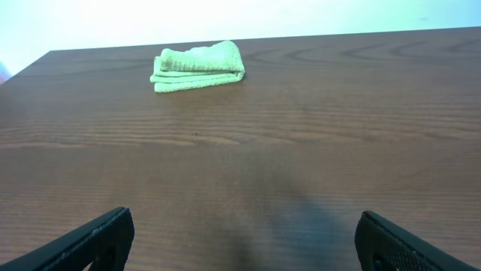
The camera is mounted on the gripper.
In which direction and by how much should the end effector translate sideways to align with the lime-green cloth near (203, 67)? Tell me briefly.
It's 6.7 cm left.

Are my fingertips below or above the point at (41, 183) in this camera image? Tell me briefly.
The fingertips appear below the point at (41, 183) in the camera image.

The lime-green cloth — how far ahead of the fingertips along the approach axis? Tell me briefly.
I'd say 35.6 cm.

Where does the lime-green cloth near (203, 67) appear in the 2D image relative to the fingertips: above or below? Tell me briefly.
In the 2D image, the lime-green cloth near (203, 67) is above the fingertips.

